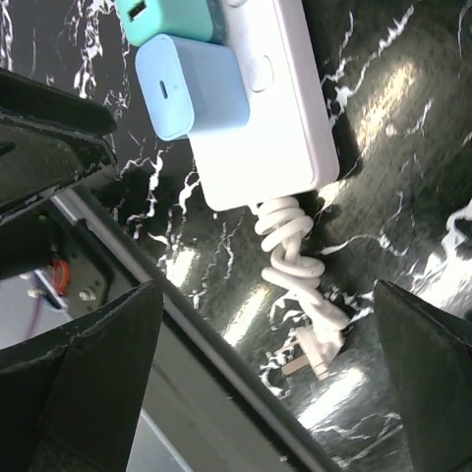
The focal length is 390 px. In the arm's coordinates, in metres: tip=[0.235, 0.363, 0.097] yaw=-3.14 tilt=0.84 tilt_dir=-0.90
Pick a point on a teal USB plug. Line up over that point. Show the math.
Teal USB plug: pixel (146, 19)
Spot straight below the gripper: (354, 243)
Gap right in the image: about -0.065 m
Gap up in the image: about 0.107 m
Image right, in the arm's axes = (cos(yaw), sin(yaw)) = (cos(-3.14), sin(-3.14)) = (-1.000, -0.002)
Image up, in the arm's axes = (-sin(yaw), cos(yaw)) = (0.002, -1.000)
Move = gap right * image right + gap up * image up = -0.065 * (-1.000, -0.002) + 0.107 * (0.002, -1.000) = (0.065, -0.107) m
Target = tip + move = (0.235, 0.363) + (0.065, -0.107) = (0.300, 0.256) m
Distance to move = sqrt(0.065^2 + (-0.107)^2) = 0.125 m
Lined up before moving (within 0.02 m)? 0.125 >= 0.02, so no
